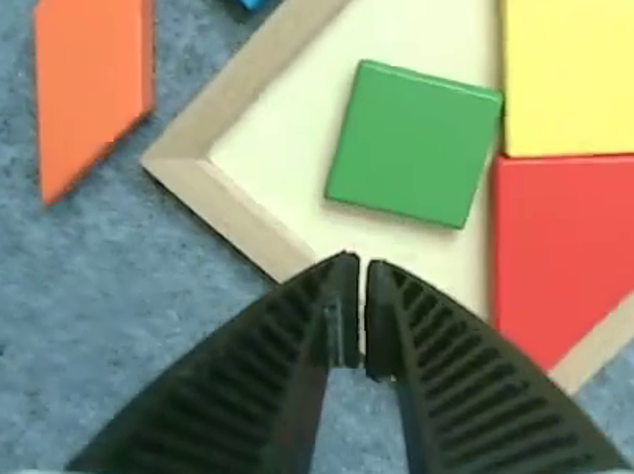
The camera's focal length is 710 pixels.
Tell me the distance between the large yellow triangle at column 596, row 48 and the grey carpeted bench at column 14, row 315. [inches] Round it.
6 inches
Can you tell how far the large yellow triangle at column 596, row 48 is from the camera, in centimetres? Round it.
17 centimetres
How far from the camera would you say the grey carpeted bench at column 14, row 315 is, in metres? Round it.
0.19 metres
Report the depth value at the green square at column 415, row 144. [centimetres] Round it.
17 centimetres
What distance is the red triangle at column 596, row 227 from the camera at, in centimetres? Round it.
17 centimetres
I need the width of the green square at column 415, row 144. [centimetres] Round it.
4 centimetres
